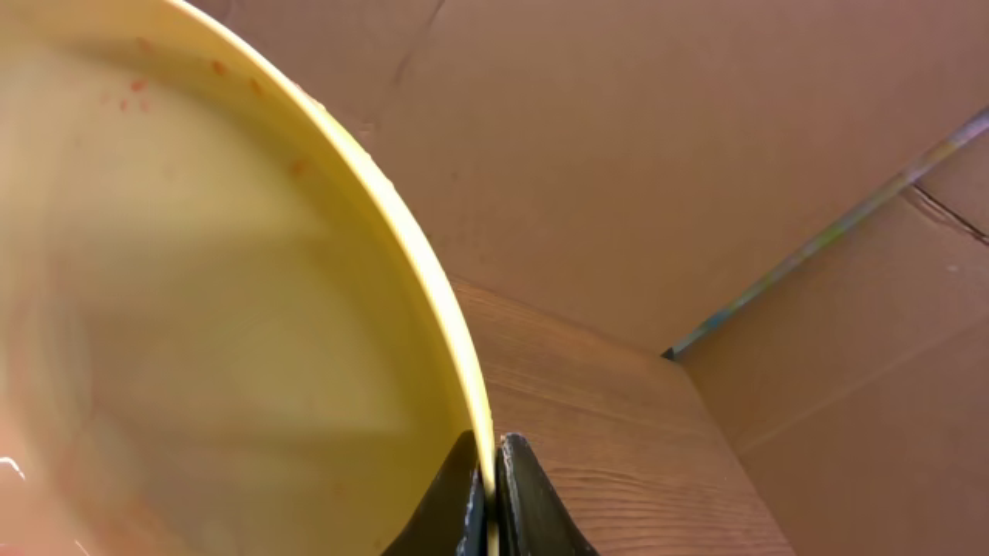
Does aligning the hand with the plate at column 203, row 309 involve moving right? True or false? -> False.
Estimate depth: the plate at column 203, row 309. (Unit: inches) Round it. Write numbers in words. -> Five inches.
